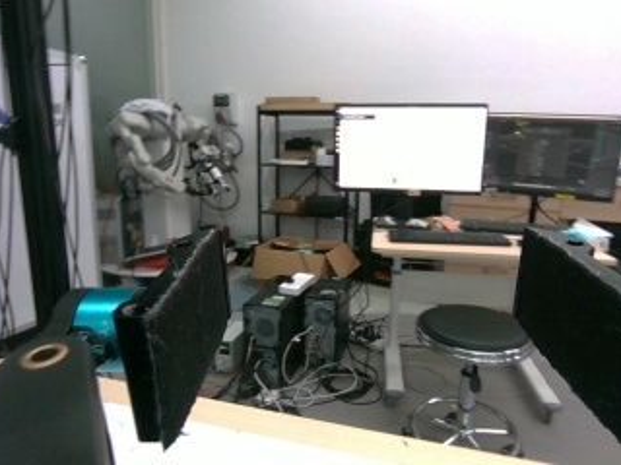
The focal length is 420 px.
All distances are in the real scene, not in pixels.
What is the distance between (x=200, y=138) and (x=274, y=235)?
972 millimetres

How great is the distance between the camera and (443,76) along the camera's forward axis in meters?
2.886

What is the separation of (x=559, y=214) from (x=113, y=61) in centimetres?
330.2

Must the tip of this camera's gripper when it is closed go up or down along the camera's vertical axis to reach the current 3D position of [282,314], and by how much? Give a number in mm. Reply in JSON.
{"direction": "down", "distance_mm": 318}

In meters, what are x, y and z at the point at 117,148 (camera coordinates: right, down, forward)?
(-1.214, -0.533, 2.702)

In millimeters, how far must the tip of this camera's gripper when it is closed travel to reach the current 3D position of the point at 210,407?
542

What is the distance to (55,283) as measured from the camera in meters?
1.356

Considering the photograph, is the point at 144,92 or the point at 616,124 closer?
the point at 616,124

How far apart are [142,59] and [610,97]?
3.465 m

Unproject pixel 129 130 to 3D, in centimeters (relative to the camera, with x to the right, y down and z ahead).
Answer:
(-114.4, -64.5, 270.7)

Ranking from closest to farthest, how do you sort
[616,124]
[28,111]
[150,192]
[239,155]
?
[28,111] < [616,124] < [150,192] < [239,155]

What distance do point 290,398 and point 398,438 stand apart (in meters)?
1.205

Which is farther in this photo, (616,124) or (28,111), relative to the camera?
(616,124)

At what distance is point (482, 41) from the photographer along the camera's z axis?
108.91 inches

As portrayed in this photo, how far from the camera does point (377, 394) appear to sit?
5.572ft

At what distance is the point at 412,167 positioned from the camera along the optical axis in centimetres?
172.5

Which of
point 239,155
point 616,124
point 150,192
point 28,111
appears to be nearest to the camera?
point 28,111

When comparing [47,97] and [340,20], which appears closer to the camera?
[47,97]

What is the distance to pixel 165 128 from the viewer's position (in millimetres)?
2959

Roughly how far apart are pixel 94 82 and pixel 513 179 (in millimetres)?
2977

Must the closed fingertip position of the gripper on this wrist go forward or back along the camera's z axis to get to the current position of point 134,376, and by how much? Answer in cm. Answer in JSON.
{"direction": "back", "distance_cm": 4.4}

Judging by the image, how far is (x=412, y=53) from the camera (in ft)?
9.642

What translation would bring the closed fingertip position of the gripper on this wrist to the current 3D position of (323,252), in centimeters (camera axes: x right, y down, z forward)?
(7.3, 12.9, 270.4)

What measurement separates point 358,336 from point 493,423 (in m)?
0.799

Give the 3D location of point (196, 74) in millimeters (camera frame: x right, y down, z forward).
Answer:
(-953, -1335, 3587)

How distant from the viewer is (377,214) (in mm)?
3164

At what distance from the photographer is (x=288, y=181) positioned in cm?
352.9
